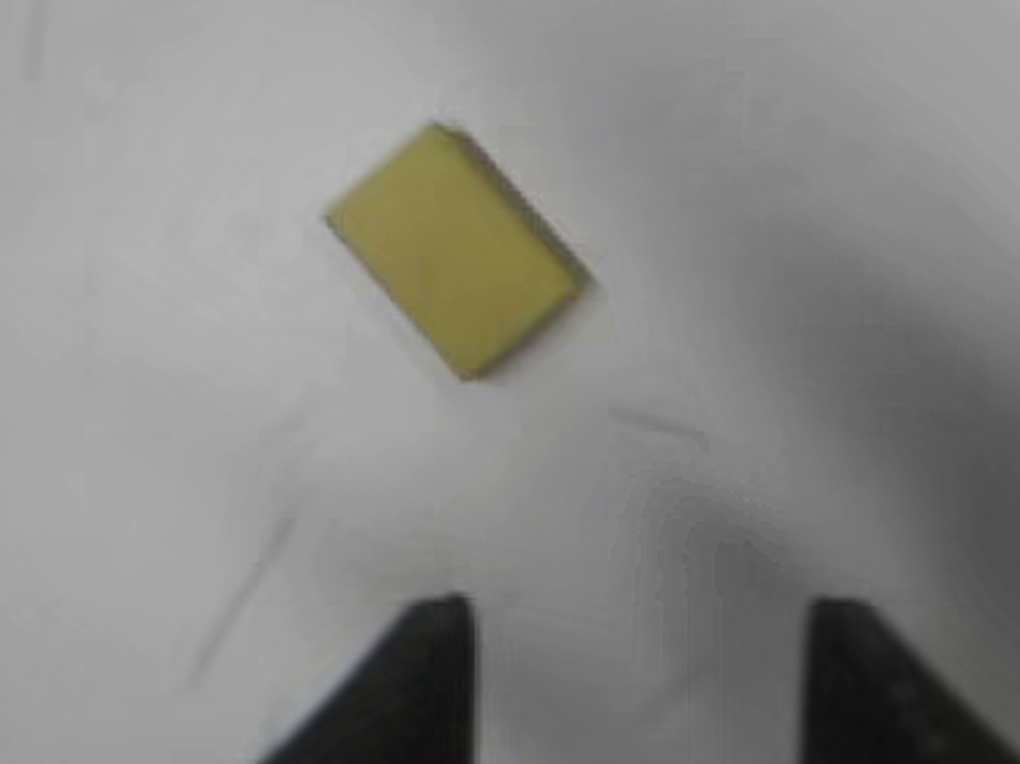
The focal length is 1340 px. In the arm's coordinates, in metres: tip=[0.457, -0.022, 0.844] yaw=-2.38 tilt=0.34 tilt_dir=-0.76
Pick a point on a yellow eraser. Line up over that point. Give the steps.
Yellow eraser: at (459, 249)
Spot straight below the gripper: (634, 537)
Error right in the image: about -0.025 m
Error up in the image: about 0.042 m
Image right, in the arm's axes = (cos(yaw), sin(yaw)) = (cos(-2.38), sin(-2.38)) = (-0.724, -0.690)
Image up, in the arm's axes = (-sin(yaw), cos(yaw)) = (0.690, -0.724)
Move = error right * image right + error up * image up = -0.025 * (-0.724, -0.690) + 0.042 * (0.690, -0.724) = (0.047, -0.013) m
Target = tip + move = (0.457, -0.022) + (0.047, -0.013) = (0.504, -0.035) m
Length of the move = sqrt(0.047^2 + (-0.013)^2) = 0.049 m
Lined up to begin with (within 0.02 m)? 0.049 >= 0.02, so no
